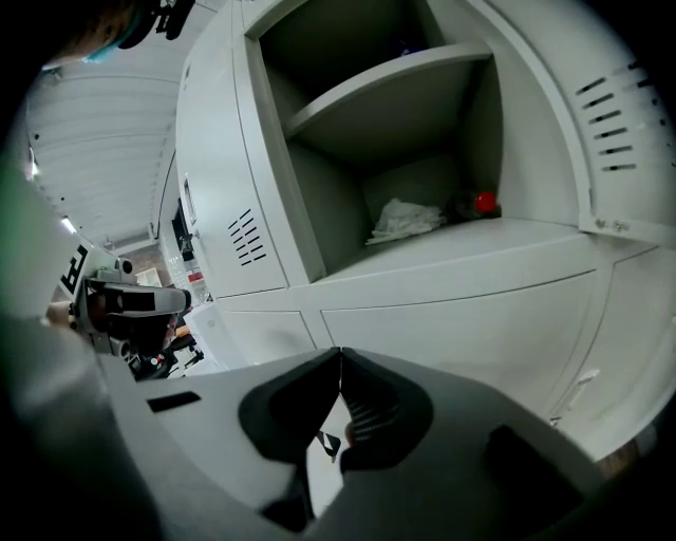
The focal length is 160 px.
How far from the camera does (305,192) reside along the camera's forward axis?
205mm

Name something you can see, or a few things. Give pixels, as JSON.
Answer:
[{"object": "shelf", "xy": [392, 91]}]

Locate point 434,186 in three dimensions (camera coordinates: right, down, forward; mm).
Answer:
(280, -241, 395)

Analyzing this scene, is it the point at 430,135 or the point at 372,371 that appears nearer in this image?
the point at 372,371

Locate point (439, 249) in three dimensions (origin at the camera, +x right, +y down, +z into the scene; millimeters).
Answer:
(96, -18, 136)

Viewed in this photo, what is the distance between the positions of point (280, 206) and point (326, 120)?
0.14 meters

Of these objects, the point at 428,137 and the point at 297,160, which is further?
the point at 428,137

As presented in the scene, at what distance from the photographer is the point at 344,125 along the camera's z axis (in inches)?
7.42

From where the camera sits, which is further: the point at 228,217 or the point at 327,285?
the point at 228,217

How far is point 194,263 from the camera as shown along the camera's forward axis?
1.08 metres

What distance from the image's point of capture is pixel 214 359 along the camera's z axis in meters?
0.98

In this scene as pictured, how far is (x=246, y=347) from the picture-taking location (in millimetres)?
315

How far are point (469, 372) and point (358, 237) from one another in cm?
30.7

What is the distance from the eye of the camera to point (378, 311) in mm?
134

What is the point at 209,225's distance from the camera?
0.739 ft

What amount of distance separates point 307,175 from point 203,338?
141.6 centimetres

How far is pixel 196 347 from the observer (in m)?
1.69

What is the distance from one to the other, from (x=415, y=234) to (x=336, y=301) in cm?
23.1
